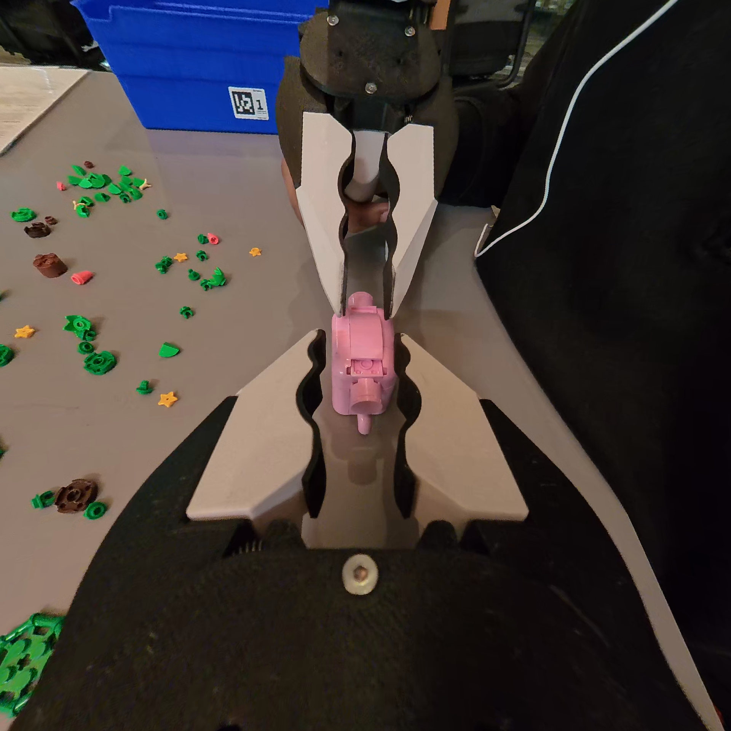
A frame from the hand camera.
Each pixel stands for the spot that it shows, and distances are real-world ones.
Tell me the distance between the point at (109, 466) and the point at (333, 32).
25.4 cm

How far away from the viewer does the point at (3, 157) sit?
32.1 cm

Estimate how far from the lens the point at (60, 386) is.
18.6 cm

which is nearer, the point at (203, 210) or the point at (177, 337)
The point at (177, 337)

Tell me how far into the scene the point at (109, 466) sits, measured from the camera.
16.3 cm

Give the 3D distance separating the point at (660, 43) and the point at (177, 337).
30.4 cm

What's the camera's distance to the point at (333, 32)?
15.6 cm

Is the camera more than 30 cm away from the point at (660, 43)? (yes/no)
No

